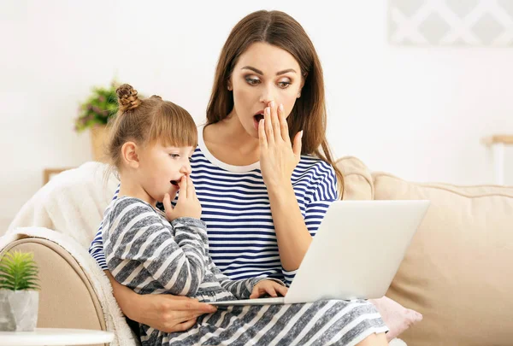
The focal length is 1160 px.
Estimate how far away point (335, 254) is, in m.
1.801
